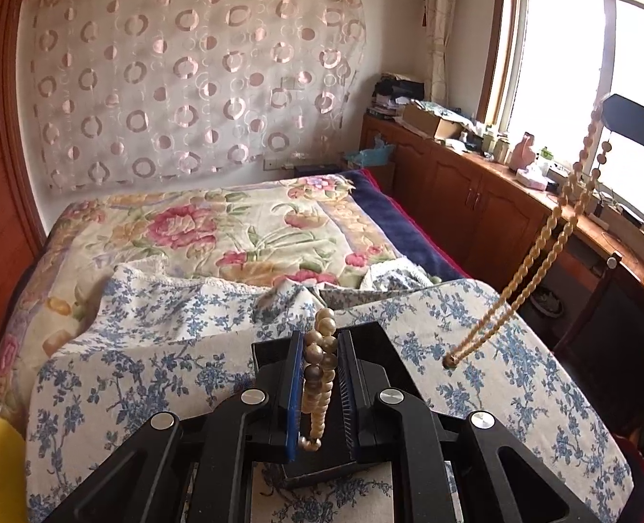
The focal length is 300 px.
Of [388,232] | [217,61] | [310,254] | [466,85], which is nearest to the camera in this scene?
[310,254]

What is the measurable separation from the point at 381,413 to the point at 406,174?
190.6 cm

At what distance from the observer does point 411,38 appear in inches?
68.64

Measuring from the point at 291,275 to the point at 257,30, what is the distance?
5.283ft

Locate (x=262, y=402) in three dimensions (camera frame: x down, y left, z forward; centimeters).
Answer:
(3.9, 1.7, 7.4)

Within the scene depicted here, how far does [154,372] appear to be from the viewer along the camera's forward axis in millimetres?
265

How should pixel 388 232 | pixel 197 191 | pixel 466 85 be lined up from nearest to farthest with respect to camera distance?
1. pixel 388 232
2. pixel 197 191
3. pixel 466 85

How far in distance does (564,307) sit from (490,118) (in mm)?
1273

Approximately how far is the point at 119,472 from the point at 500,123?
7.317 ft

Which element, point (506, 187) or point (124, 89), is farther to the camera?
point (124, 89)

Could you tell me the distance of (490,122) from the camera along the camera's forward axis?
1582 millimetres

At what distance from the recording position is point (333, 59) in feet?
5.511

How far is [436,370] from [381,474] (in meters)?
0.143

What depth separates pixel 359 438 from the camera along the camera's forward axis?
0.218 ft

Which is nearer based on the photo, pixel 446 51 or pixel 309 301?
pixel 309 301

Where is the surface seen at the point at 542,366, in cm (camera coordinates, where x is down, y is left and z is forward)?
(14.7, -31.2, 31.4)

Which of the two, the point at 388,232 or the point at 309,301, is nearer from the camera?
the point at 309,301

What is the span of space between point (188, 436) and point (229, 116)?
199.6cm

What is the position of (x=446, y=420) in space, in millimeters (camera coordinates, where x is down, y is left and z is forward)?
(46, -36, 72)

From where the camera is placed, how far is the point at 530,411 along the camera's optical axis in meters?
0.260

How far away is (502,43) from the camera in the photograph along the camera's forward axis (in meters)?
1.229

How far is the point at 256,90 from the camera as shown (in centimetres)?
166.0

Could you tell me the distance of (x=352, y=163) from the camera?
5.940ft
